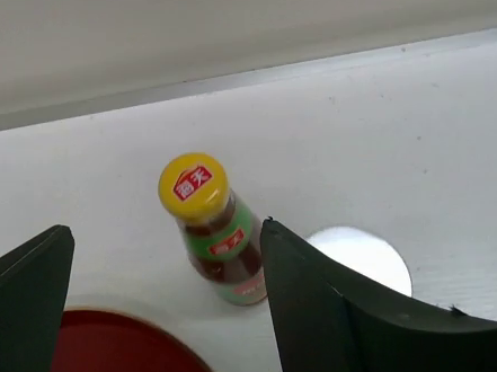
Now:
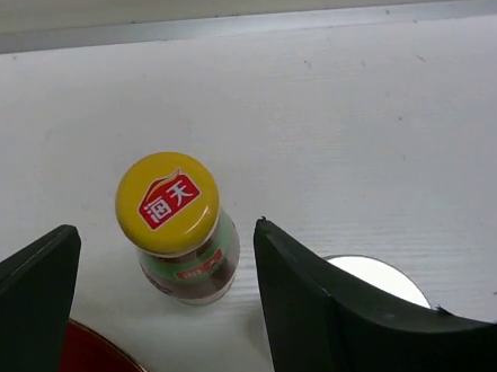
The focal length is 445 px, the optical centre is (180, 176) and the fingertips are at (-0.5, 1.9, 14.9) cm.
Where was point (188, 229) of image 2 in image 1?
[206, 200]
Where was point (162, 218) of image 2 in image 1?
[188, 194]
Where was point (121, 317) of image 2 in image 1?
[184, 319]
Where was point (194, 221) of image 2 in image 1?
[209, 195]
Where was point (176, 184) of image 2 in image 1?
[197, 171]
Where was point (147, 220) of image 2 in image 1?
[178, 196]
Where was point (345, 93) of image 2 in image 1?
[366, 121]
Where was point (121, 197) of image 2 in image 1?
[161, 184]
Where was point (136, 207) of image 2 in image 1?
[171, 188]
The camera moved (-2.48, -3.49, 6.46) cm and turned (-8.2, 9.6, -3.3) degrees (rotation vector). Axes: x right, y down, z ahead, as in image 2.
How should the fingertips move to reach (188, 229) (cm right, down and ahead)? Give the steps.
Same point in image 1: (206, 200)
Lens distortion: small
With the camera's turn undone = (206, 200) rotated by (8.2, -9.6, 3.3) degrees = (132, 135)
Parallax in y = 135 - 229 = -94 px
Pixels from centre = 135 - 176 = -41 px
Depth = (focal length * move down - pixels from centre * move ahead) / parallax = (445 * (-3.49) - (-41) * 6.46) / (-94) = (-1553.05 - (-264.86)) / (-94) = -1288.19 / (-94) = 13.7 cm
Right of the camera = (x - centre x) * depth / focal length = (188 - 180) * 13.7 / 445 = 0.2 cm
Down from the camera = (y - centre y) * depth / focal length = (229 - 176) * 13.7 / 445 = 1.6 cm
Offset = (right, down, depth) - fingertips = (0.2, 1.6, 13.7) - (-0.5, 1.9, 14.9) = (0.7, -0.3, -1.2) cm
If I closed now, would that point be between the fingertips? maybe
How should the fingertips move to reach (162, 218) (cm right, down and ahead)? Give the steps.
Same point in image 1: (188, 194)
Lens distortion: small
With the camera's turn undone = (188, 194) rotated by (8.2, -9.6, 3.3) degrees = (114, 128)
Parallax in y = 128 - 218 = -90 px
Pixels from centre = 128 - 176 = -48 px
Depth = (focal length * move down - pixels from centre * move ahead) / parallax = (445 * (-3.49) - (-48) * 6.46) / (-90) = (-1553.05 - (-310.08)) / (-90) = -1242.97 / (-90) = 13.8 cm
Right of the camera = (x - centre x) * depth / focal length = (162 - 180) * 13.8 / 445 = -0.6 cm
Down from the camera = (y - centre y) * depth / focal length = (218 - 176) * 13.8 / 445 = 1.3 cm
Offset = (right, down, depth) - fingertips = (-0.6, 1.3, 13.8) - (-0.5, 1.9, 14.9) = (-0.1, -0.6, -1.1) cm
If I closed now, would that point be between the fingertips? maybe
